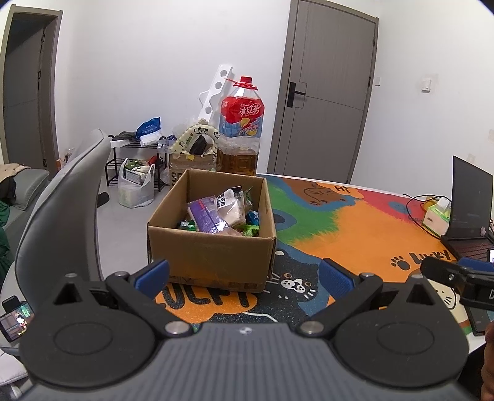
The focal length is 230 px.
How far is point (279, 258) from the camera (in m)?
0.38
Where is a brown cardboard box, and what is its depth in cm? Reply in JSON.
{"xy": [235, 263], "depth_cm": 27.1}
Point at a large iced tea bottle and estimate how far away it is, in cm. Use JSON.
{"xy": [242, 109], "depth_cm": 53.1}
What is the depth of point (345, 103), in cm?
181.6
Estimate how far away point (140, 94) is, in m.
1.81
